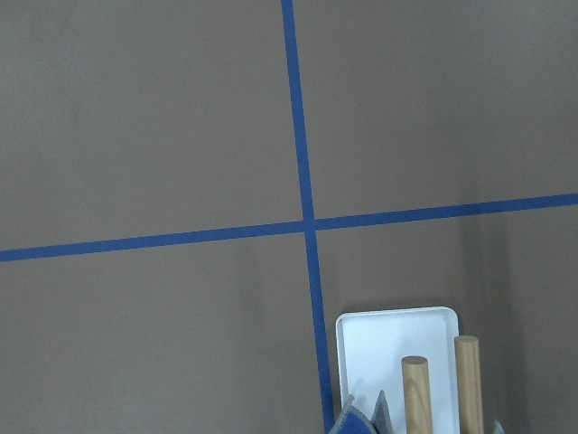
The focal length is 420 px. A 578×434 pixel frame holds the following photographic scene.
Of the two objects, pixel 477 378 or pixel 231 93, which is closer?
pixel 477 378

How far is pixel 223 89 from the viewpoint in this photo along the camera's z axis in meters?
0.381

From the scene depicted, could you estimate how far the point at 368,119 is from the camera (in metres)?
0.377

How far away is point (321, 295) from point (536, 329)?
19.5cm

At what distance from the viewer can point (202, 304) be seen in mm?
383

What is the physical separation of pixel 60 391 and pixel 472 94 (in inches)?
18.24

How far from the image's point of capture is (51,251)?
38.7 centimetres

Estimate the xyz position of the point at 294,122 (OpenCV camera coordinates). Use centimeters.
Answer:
(0.5, -8.8, 37.9)

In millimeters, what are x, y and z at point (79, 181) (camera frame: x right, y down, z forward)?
(-193, -35, 386)

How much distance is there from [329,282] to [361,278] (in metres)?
0.029

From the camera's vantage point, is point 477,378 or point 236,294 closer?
point 477,378

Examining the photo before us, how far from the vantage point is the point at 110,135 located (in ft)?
1.262

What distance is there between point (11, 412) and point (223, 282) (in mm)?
235

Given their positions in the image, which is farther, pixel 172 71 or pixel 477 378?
pixel 172 71

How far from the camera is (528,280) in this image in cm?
37.4

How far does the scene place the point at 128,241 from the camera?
385mm

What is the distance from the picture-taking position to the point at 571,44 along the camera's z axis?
14.62 inches

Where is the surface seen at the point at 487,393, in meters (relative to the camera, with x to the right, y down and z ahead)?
(0.177, 0.156, 0.376)

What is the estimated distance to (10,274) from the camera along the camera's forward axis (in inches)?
15.31

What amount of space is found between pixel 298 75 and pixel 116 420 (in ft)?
1.173

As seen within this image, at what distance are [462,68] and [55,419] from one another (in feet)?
1.612
